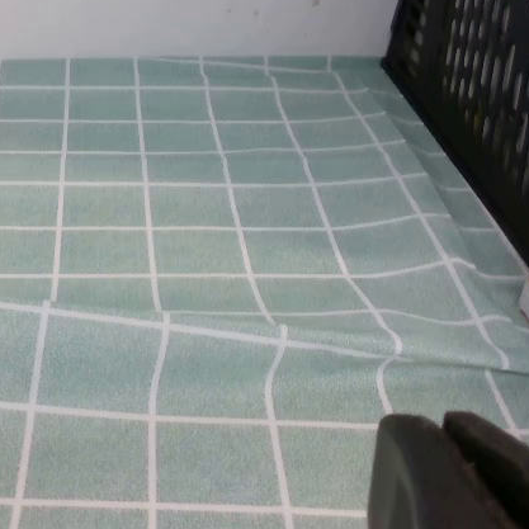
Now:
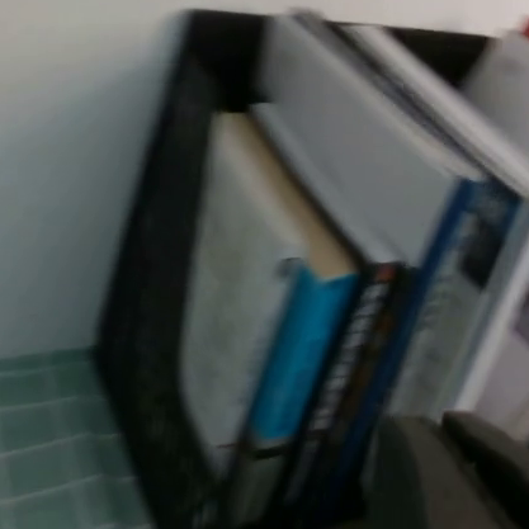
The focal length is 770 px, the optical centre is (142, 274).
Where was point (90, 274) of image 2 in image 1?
out of view
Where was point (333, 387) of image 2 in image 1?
out of view
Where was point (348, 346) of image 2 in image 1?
out of view
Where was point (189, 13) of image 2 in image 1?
out of view
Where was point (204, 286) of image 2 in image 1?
out of view
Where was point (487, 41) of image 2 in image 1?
out of view
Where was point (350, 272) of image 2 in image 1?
out of view
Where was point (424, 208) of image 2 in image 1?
out of view
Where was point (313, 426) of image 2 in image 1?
out of view
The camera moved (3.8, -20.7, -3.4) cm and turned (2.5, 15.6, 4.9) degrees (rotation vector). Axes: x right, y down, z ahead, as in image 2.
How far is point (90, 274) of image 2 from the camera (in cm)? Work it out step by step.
In image 1: out of view, so can't triangulate
Depth by eye ≈ 60.4 cm
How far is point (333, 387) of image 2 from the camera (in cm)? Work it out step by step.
In image 1: out of view, so can't triangulate
Depth by eye ≈ 41.2 cm
